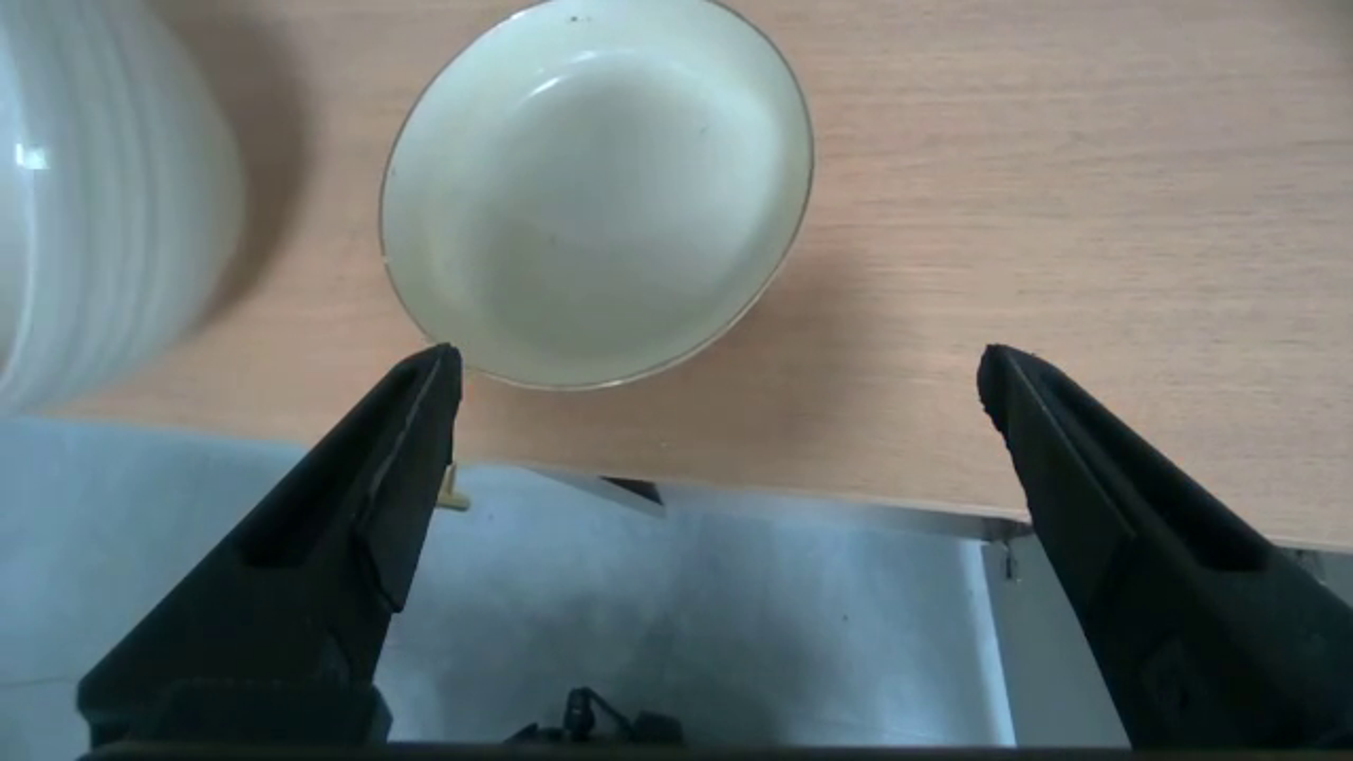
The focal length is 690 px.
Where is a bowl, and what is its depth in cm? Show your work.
Position in the image: (599, 172)
Opposite edges: (383, 194), (808, 194)
Size in the image = 808 − 383 = 425 px
True size ≈ 15.3 cm
Distance from the camera = focal length × true size / size in the image = 690 × 15.3 / 425 = 24.8 cm
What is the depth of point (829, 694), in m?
0.883
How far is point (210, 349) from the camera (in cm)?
27.9
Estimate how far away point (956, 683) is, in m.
0.851
